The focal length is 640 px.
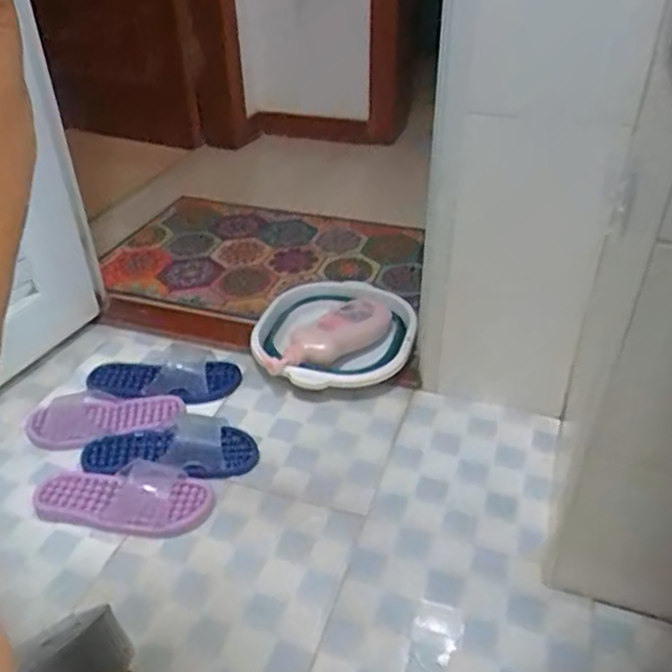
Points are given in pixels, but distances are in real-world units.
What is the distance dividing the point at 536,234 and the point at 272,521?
21.76 inches

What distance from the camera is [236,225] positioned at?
68.33 inches

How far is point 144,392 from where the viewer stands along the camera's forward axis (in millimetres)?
1117

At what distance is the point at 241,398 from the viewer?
114.6 centimetres

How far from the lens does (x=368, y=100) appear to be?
224.5 centimetres

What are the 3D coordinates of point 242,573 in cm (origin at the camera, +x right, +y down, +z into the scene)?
(-12.3, 31.2, 84.6)

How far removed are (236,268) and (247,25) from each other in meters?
1.136

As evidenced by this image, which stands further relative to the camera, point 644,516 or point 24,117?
point 644,516

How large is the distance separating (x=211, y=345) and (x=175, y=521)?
0.429 m

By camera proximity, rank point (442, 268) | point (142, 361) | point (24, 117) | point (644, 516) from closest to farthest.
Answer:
point (24, 117), point (644, 516), point (442, 268), point (142, 361)

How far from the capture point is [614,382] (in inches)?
34.57

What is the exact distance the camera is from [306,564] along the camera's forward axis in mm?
851

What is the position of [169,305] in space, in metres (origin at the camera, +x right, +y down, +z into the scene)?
(-0.360, -0.066, 1.392)

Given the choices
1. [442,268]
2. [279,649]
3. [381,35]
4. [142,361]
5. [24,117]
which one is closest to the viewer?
[24,117]

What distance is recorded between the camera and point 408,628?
781mm

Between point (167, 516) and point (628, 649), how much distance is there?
613mm

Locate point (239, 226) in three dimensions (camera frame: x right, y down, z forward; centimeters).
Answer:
(-25.8, -29.3, 172.0)

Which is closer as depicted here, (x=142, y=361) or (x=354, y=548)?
(x=354, y=548)

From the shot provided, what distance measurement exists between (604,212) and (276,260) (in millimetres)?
933

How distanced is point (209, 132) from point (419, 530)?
1.771 meters

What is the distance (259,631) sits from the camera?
0.785 metres

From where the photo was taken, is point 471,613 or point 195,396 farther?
point 195,396

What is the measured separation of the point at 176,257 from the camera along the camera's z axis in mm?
1577
